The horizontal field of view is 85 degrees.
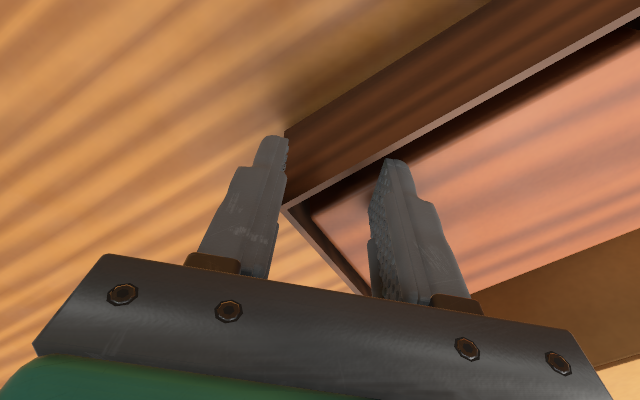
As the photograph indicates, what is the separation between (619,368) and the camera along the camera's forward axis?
205 millimetres

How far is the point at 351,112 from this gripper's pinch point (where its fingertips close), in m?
0.046

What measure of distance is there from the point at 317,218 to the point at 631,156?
14.0 centimetres

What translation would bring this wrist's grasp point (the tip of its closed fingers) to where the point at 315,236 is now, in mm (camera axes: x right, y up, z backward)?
(-7, -28, -17)

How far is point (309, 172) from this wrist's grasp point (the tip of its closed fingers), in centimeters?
1.2

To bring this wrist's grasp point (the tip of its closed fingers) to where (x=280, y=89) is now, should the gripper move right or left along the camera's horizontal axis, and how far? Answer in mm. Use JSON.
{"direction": "left", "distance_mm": 28}

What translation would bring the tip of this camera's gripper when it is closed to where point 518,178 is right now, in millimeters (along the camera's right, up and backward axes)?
(84, -1, -3)

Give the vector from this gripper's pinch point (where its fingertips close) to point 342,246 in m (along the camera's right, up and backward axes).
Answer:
(0.007, -0.034, -0.023)

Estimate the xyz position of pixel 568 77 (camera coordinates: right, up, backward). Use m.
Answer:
(0.094, 0.046, -0.132)

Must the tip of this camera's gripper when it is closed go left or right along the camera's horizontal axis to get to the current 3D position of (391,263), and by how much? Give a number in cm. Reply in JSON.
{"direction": "right", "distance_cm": 1.8}

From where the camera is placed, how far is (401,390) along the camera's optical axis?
0.054 meters

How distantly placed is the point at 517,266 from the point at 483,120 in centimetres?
9.4

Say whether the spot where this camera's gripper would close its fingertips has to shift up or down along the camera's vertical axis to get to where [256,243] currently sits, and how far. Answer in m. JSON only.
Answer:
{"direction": "down", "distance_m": 0.022}

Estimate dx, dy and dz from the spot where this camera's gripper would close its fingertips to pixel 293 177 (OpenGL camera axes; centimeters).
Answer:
(-1.7, 0.0, -1.3)

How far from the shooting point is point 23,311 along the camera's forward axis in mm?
309

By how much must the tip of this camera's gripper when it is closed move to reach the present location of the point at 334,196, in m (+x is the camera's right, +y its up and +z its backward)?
(0.002, -0.009, -0.011)

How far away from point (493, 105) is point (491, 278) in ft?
0.329

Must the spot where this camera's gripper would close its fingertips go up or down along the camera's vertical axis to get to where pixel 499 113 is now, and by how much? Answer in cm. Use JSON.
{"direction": "up", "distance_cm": 2.4}

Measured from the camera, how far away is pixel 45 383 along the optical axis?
0.045 meters

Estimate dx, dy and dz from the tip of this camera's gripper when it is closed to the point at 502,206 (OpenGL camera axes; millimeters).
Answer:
(82, -14, -12)
